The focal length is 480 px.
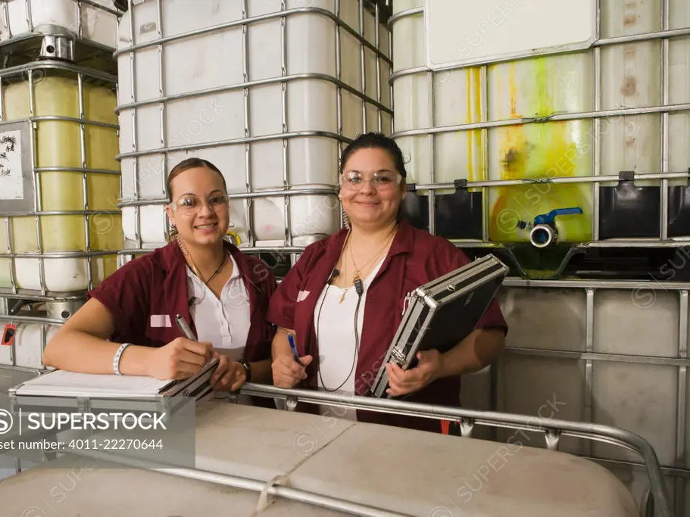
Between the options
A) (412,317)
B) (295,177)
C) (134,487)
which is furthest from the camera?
(295,177)

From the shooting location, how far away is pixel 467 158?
1635 mm

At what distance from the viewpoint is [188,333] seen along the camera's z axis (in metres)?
1.24

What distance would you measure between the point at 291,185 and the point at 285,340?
2.41 feet

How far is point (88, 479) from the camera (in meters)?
0.81

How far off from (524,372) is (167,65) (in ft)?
6.34

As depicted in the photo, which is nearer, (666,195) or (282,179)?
(666,195)

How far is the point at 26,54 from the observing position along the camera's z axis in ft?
9.27

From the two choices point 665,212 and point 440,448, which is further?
point 665,212

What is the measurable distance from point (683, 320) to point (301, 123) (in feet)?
4.82

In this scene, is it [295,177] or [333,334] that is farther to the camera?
[295,177]

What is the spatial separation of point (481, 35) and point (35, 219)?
8.10 ft

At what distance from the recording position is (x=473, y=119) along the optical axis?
1612mm

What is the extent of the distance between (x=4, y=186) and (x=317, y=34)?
6.58ft

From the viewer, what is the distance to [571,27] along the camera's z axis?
1447mm

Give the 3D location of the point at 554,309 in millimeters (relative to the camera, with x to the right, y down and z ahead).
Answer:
(673, 165, 1517)

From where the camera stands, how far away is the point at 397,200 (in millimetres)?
1406

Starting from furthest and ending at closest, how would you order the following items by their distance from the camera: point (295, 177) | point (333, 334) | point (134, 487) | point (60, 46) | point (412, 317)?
1. point (60, 46)
2. point (295, 177)
3. point (333, 334)
4. point (412, 317)
5. point (134, 487)

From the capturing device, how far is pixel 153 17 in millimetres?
2163

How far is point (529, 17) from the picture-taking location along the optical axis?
1487 mm

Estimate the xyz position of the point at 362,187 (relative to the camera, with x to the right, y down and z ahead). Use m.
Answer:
(0.05, -0.20, 1.36)

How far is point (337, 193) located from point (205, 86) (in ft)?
2.43

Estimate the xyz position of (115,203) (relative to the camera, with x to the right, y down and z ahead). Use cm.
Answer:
(-137, -33, 291)
